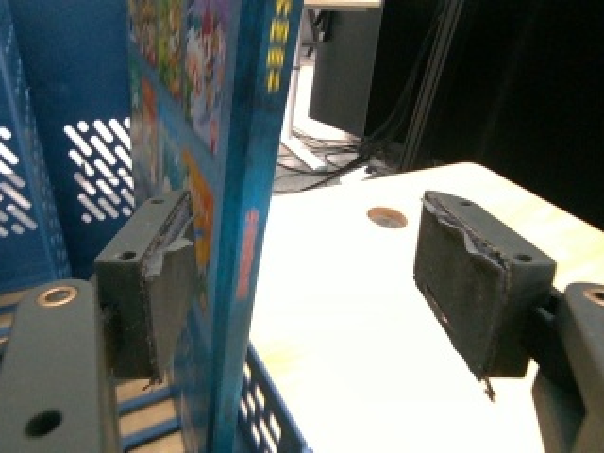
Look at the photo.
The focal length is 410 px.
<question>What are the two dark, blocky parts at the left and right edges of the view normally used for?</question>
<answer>They are gripper fingers, used to grasp and hold objects.</answer>
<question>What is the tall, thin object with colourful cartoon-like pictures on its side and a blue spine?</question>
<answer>A book or a box</answer>
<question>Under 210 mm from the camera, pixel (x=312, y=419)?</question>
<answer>no</answer>
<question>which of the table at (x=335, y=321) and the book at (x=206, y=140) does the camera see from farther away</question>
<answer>the table</answer>
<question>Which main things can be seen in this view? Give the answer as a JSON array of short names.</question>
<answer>["gripper fingers", "blue plastic basket", "blue book or box with colourful pictures", "light tabletop", "cables"]</answer>
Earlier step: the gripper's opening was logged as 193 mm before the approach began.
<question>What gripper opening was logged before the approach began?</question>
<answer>The logged gripper opening was 193 mm.</answer>
